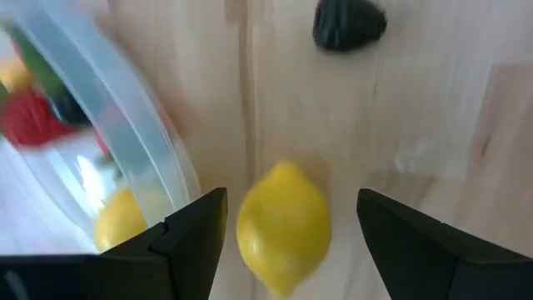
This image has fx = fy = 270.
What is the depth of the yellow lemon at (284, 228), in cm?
12.8
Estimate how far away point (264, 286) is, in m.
0.199
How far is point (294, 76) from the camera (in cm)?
15.2
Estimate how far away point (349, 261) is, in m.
0.177
